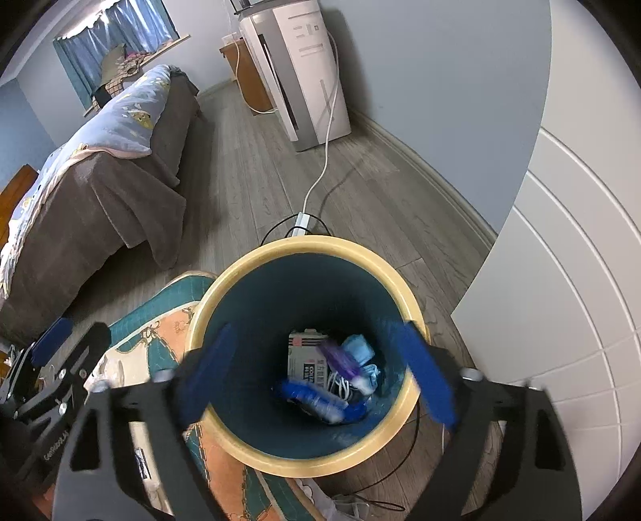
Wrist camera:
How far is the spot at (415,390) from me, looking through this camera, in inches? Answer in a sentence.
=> The spot at (415,390) lies at roughly 6.9 inches from the camera.
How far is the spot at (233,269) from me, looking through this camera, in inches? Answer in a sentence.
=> The spot at (233,269) lies at roughly 11.6 inches from the camera.
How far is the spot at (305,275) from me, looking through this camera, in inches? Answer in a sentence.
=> The spot at (305,275) lies at roughly 12.7 inches from the camera.
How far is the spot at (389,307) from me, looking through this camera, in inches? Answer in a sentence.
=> The spot at (389,307) lies at roughly 10.1 inches from the camera.
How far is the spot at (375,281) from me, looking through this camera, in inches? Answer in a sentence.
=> The spot at (375,281) lies at roughly 10.1 inches from the camera.
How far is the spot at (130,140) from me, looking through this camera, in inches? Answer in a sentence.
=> The spot at (130,140) lies at roughly 20.7 inches from the camera.
